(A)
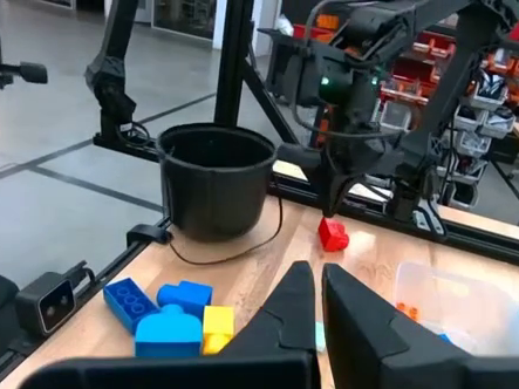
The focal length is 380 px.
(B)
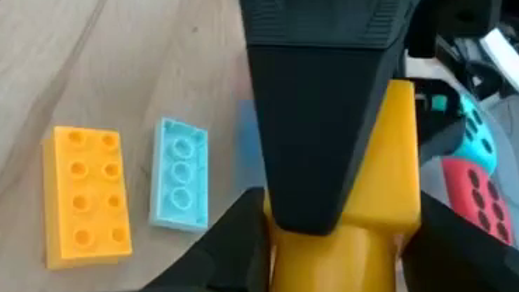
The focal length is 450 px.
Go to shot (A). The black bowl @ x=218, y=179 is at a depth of 487 mm.
